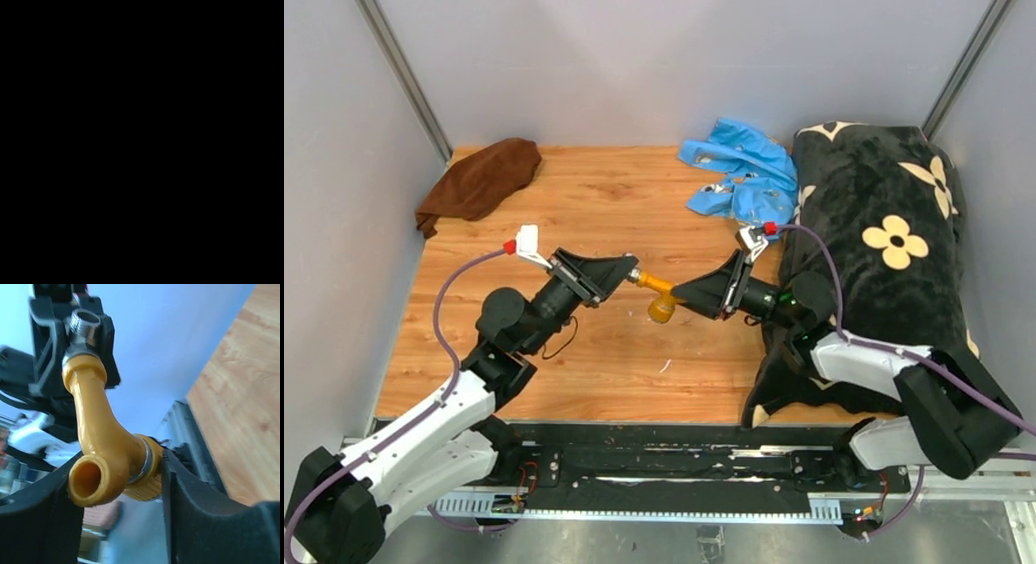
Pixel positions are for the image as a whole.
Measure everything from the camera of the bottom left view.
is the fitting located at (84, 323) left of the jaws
Yes.
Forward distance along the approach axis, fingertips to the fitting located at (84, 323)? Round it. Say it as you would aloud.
Seven centimetres.
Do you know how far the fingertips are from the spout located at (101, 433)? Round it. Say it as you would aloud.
Four centimetres.
